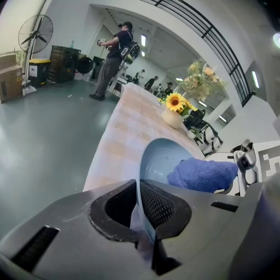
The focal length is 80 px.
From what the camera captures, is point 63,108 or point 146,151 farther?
point 63,108

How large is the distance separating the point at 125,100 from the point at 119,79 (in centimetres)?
233.1

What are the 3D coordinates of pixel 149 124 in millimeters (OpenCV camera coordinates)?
(35, -56, 294)

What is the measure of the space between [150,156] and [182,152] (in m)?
0.085

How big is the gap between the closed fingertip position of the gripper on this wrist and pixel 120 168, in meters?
0.039

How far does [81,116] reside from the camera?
3.595 ft

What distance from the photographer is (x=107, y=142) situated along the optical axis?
5.81 inches

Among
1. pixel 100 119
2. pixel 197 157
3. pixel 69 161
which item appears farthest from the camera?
pixel 100 119

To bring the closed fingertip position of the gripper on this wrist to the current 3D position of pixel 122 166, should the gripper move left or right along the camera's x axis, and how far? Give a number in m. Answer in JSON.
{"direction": "left", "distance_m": 0.031}

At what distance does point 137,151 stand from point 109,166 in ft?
0.229

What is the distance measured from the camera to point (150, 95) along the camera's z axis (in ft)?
2.556

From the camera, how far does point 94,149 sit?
92.5cm

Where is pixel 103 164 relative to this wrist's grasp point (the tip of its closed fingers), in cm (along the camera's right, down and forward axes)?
(-5.8, -1.5, 0.7)

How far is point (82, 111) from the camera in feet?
3.831

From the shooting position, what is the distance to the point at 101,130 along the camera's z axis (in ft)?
3.875

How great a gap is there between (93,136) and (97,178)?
1093 millimetres

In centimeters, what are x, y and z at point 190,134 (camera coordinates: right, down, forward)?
(31.8, -3.6, 48.6)

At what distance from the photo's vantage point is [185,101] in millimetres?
344

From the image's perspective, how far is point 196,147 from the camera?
0.472 m

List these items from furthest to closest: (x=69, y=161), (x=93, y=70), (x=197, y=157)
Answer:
(x=93, y=70) > (x=69, y=161) > (x=197, y=157)

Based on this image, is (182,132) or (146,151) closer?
(146,151)

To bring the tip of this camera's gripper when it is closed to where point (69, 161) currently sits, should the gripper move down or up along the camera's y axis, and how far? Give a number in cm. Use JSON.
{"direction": "down", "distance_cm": 16.9}

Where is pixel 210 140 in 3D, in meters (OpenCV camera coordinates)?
(2.186, 0.030, 2.160)

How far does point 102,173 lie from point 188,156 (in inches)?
7.35

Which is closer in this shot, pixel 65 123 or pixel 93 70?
pixel 65 123

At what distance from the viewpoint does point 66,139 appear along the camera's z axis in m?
0.761

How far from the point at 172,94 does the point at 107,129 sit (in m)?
0.370
